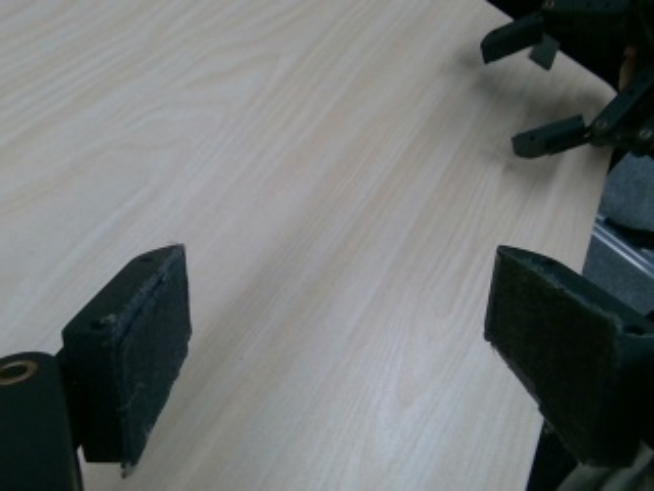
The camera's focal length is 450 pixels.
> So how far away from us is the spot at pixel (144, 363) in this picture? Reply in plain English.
From where the picture was taken, the spot at pixel (144, 363) is about 73 mm away.
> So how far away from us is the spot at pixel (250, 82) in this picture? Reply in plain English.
From where the picture was taken, the spot at pixel (250, 82) is about 266 mm away.
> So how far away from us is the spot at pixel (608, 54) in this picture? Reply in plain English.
From where the picture was taken, the spot at pixel (608, 54) is about 410 mm away.
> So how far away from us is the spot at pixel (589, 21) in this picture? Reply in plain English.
From where the picture was taken, the spot at pixel (589, 21) is about 294 mm away.
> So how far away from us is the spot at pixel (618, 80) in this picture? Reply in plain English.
From where the picture was taken, the spot at pixel (618, 80) is about 425 mm away.
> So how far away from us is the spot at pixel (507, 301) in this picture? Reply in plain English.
From where the picture was taken, the spot at pixel (507, 301) is about 95 mm away.
